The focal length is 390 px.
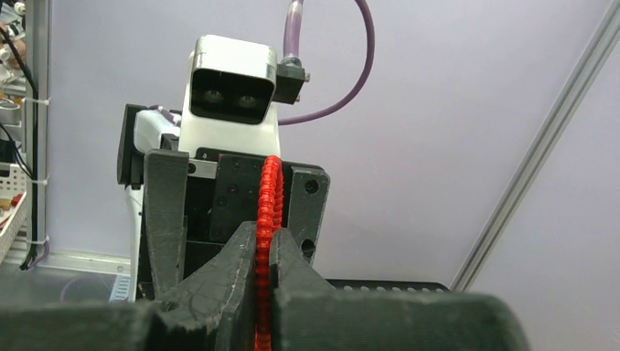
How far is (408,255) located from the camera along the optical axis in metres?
0.99

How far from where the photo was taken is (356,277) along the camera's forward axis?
3.242 ft

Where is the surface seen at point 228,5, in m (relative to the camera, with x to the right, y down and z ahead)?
(-0.141, -0.291, 0.667)

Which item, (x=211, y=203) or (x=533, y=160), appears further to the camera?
(x=533, y=160)

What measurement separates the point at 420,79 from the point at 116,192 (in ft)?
2.13

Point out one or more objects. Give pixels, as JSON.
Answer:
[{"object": "cable", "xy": [268, 196]}]

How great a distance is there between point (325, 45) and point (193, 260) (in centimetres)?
60.3

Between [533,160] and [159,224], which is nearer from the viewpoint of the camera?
[159,224]

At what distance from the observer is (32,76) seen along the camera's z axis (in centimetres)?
62.6

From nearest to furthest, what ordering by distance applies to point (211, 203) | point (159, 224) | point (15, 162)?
point (159, 224), point (211, 203), point (15, 162)

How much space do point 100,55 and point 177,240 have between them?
23.95 inches

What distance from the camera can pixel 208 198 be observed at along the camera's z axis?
214mm

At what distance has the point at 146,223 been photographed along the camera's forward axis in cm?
18.1

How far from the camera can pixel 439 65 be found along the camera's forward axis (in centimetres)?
79.6

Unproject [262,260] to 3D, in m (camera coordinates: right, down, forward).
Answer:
(-0.013, 0.024, 0.109)

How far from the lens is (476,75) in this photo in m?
0.82

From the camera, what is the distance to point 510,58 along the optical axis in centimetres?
82.2

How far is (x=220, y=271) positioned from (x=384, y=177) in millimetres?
811
